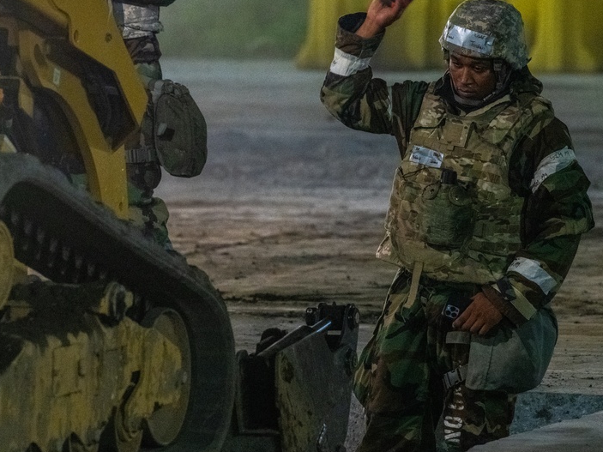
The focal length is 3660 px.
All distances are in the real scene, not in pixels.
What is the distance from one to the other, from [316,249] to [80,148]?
12.6 meters

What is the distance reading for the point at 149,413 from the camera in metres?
11.2

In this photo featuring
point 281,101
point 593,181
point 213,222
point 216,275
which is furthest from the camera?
point 281,101

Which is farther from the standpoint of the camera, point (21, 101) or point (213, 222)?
point (213, 222)

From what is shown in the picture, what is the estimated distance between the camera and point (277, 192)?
30969 millimetres

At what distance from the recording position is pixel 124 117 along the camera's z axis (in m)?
12.2

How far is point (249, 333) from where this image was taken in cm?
1739

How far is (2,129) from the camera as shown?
1010 centimetres

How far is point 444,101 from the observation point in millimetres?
12591

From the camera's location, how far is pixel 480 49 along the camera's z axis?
40.5 feet

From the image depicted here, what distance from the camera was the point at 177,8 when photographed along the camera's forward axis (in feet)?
259

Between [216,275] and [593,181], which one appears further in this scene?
[593,181]

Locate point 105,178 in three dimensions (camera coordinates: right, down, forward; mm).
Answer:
(-658, -159, 12299)

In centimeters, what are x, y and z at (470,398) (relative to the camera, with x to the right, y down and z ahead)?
(59, 60, 1272)

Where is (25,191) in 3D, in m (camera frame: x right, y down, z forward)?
(-0.71, -0.09, 9.36)

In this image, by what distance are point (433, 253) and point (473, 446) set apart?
28.2 inches

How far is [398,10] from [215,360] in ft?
4.82

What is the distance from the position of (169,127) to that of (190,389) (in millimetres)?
4033

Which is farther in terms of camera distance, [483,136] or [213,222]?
[213,222]

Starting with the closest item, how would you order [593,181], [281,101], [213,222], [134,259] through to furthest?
[134,259], [213,222], [593,181], [281,101]

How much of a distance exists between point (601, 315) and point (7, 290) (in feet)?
34.6

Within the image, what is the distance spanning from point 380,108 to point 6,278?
4005 millimetres

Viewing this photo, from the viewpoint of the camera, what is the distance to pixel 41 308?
10.1 meters
